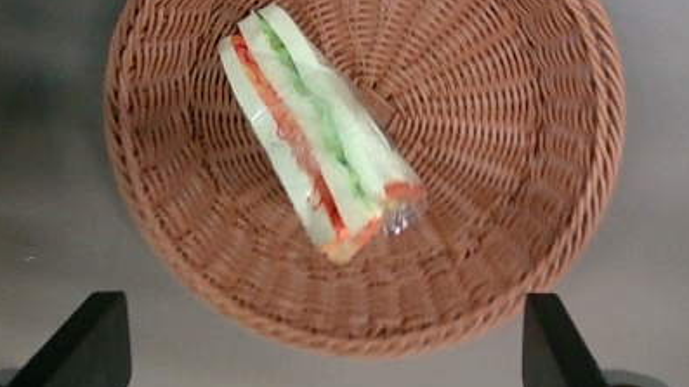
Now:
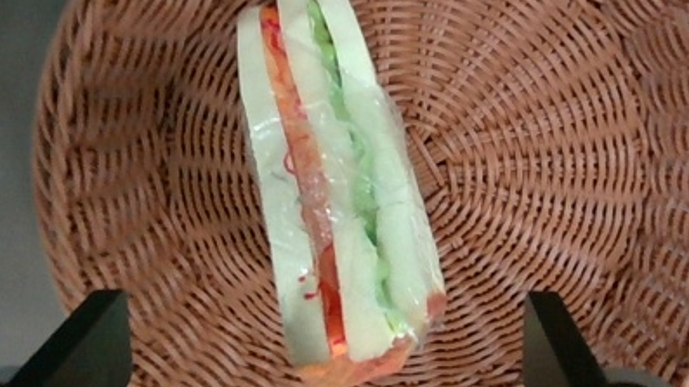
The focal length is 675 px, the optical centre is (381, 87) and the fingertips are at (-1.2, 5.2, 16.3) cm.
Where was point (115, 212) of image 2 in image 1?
[184, 203]
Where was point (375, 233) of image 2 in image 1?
[344, 158]
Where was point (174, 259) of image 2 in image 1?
[235, 222]
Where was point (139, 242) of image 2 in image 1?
[207, 217]
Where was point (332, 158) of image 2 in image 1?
[305, 122]
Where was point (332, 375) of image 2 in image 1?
[341, 248]
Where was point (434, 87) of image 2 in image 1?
[366, 49]
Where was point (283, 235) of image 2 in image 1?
[290, 177]
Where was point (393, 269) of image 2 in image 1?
[360, 176]
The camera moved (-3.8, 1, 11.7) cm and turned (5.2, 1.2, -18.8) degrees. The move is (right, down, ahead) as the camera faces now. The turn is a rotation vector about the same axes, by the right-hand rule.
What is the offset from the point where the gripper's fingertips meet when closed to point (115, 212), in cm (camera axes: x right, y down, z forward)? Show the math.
In image 1: (184, 203)
Lens distortion: small
Corrected for the turn = (184, 203) rotated by (-5.2, -1.2, 18.8) degrees = (128, 193)
Disparity in y = 193 - 212 = -19 px
Pixels from centre = 193 - 87 = 106 px
Depth = (focal length * move down - pixels from centre * move ahead) / disparity = (675 * 1 - 106 * 11.7) / (-19) = (675 - 1240.2) / (-19) = -565.2 / (-19) = 29.7 cm
Right of the camera = (x - centre x) * depth / focal length = (115 - 381) * 29.7 / 675 = -11.7 cm
Down from the camera = (y - centre y) * depth / focal length = (212 - 87) * 29.7 / 675 = 5.5 cm
From the fingertips = (right, down, depth) - fingertips = (-11.7, 5.5, 29.7) - (-1.2, 5.2, 16.3) = (-10.5, 0.3, 13.4) cm
Would the fingertips close on that exact spot? no
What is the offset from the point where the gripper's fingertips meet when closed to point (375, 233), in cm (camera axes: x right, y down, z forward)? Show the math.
In image 1: (344, 158)
Lens distortion: small
Corrected for the turn = (344, 158) rotated by (-5.2, -1.2, 18.8) degrees = (298, 201)
Disparity in x = 298 - 375 = -77 px
Pixels from centre = 298 - 381 = -83 px
Depth = (focal length * move right - pixels from centre * move ahead) / disparity = (675 * (-3.8) - (-83) * 11.7) / (-77) = (-2565 - (-971.1)) / (-77) = -1593.9 / (-77) = 20.7 cm
Right of the camera = (x - centre x) * depth / focal length = (375 - 381) * 20.7 / 675 = -0.2 cm
Down from the camera = (y - centre y) * depth / focal length = (233 - 87) * 20.7 / 675 = 4.5 cm
From the fingertips = (right, down, depth) - fingertips = (-0.2, 4.5, 20.7) - (-1.2, 5.2, 16.3) = (1.0, -0.7, 4.4) cm
Would the fingertips close on that exact spot? no
